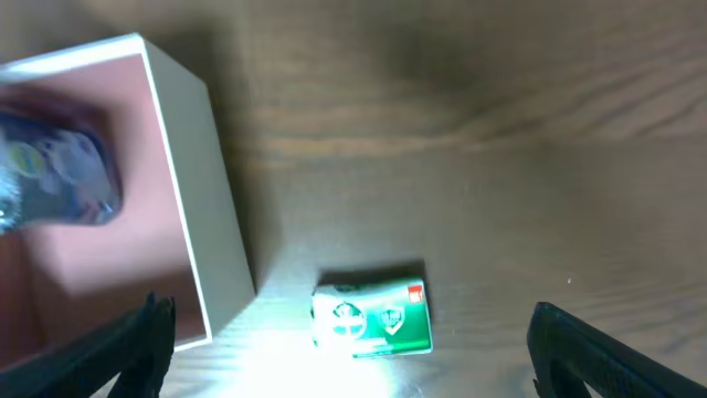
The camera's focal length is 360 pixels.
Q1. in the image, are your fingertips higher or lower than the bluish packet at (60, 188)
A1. lower

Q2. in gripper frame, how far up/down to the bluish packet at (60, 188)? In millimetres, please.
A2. 25 down

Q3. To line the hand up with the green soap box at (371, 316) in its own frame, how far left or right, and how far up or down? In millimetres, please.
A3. 15 right, 122 down

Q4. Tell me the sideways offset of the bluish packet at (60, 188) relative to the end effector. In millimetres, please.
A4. 200 left

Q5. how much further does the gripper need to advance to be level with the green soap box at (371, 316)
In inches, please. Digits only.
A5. 5.3

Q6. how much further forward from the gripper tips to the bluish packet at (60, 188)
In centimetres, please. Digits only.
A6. 15.1

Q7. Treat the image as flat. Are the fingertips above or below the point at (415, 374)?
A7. above

